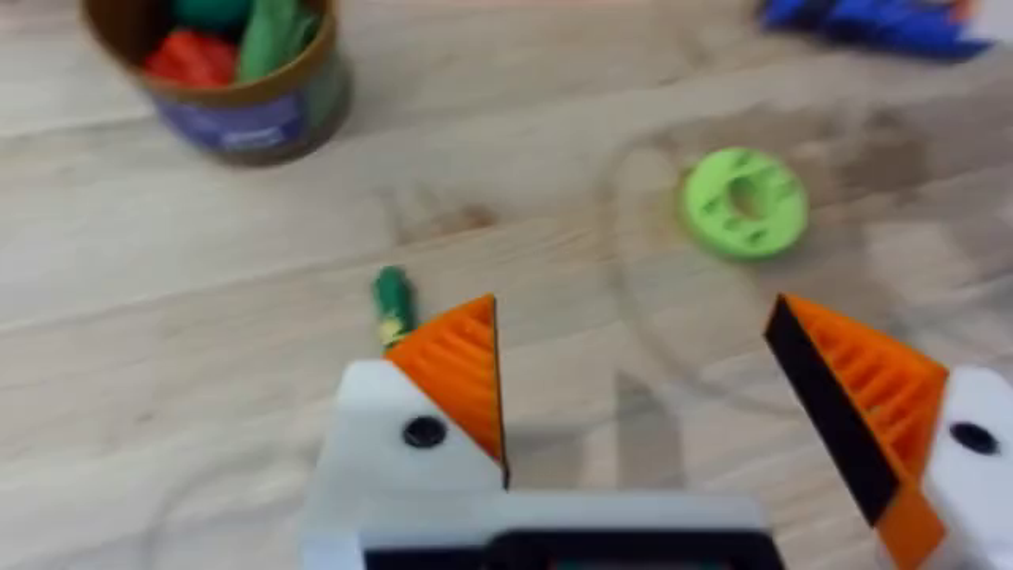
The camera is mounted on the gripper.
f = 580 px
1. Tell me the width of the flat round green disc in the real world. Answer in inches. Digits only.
3.8
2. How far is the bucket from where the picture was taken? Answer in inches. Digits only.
13.6
